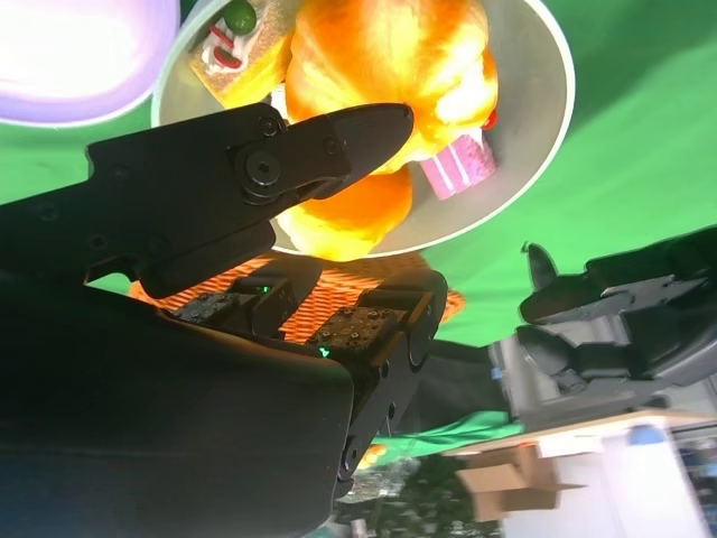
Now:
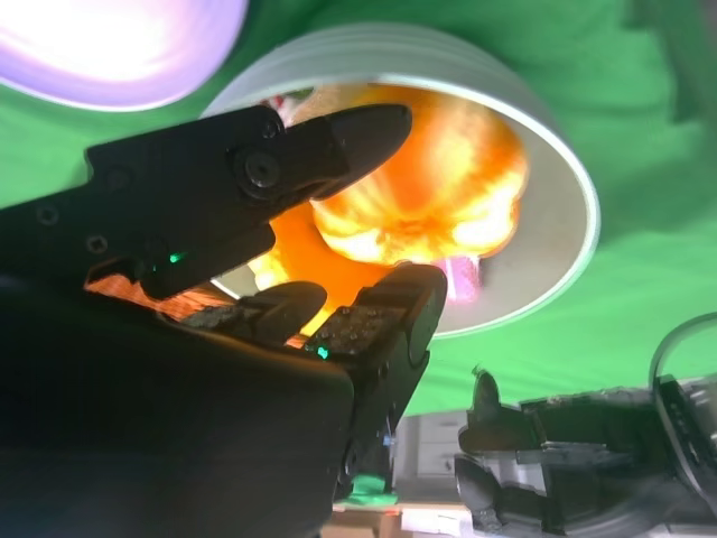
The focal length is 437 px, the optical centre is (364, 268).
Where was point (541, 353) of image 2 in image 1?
[610, 231]
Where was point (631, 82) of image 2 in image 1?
out of view
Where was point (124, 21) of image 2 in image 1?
[89, 38]
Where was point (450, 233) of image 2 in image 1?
[435, 114]
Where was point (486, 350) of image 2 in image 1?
[550, 245]
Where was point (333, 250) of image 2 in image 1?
hidden
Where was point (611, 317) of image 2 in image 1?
[671, 166]
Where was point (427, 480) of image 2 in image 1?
[552, 406]
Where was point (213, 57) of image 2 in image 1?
[171, 39]
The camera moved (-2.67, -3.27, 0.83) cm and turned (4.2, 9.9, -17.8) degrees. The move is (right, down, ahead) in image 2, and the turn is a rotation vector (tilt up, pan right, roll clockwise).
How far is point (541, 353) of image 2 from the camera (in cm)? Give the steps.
Same point in image 1: (610, 231)
Lens distortion: small
Without the rotation = (610, 231) rotated by (-4.2, -9.9, 17.8) degrees = (515, 324)
Disparity in y = 324 − 353 = -29 px
Pixels from centre = 324 − 268 = 56 px
Depth = (focal length × move down − pixels from centre × move ahead) / disparity = (437 × (-3.27) − 56 × 0.83) / (-29) = (-1428.99 − 46.48) / (-29) = -1475.47 / (-29) = 50.9 cm
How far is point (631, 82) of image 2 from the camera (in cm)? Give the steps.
Same point in image 1: out of view, so can't triangulate
Estimated depth ≈ 21.4 cm
